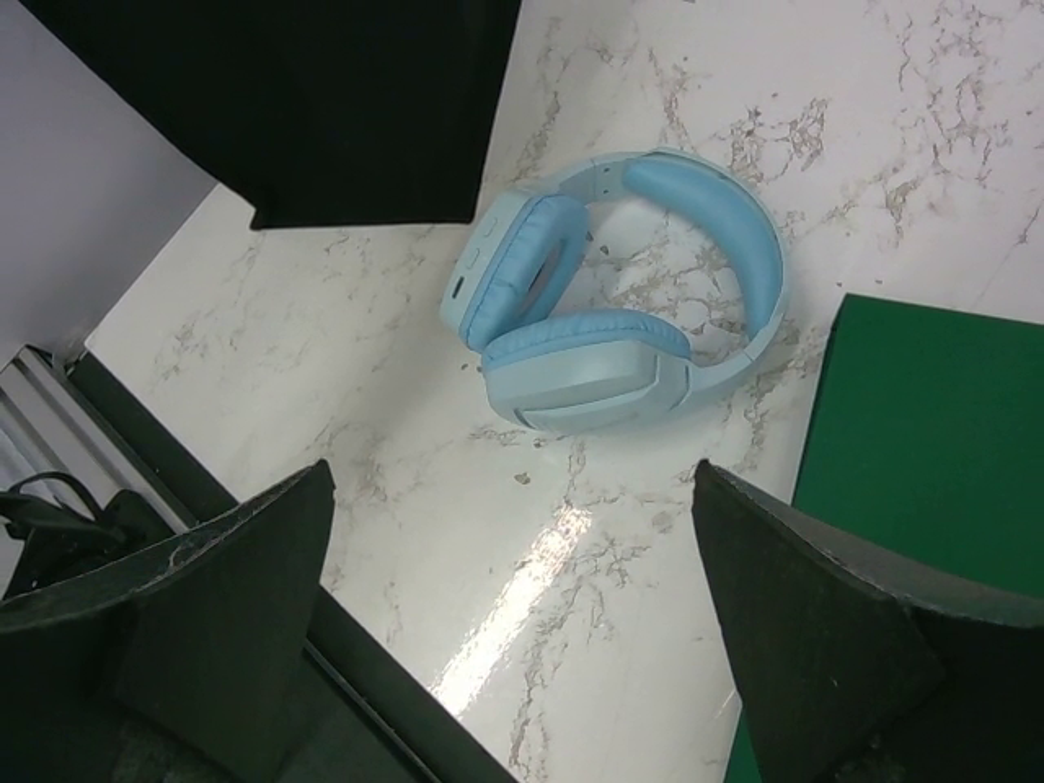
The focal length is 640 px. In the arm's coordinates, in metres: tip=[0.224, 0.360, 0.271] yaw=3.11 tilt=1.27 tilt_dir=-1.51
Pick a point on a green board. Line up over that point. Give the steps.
Green board: at (922, 460)
Where the gripper would land: (636, 587)
Gap right in the picture ≈ 0.147 m
Gap up in the picture ≈ 0.047 m
Picture right, in the arm's axes = (cos(yaw), sin(yaw)) = (cos(3.11), sin(3.11)) = (-1.000, 0.032)
Picture up, in the arm's axes = (-sin(yaw), cos(yaw)) = (-0.032, -1.000)
Move = gap right × picture right + gap up × picture up = 0.147 × (-1.000, 0.032) + 0.047 × (-0.032, -1.000) = (-0.149, -0.042) m
Target = tip + move = (0.224, 0.360) + (-0.149, -0.042) = (0.075, 0.318) m
Length of the move = √((-0.149)² + (-0.042)²) = 0.155 m
Lined up already (within 0.02 m)? 0.155 ≥ 0.02, so no
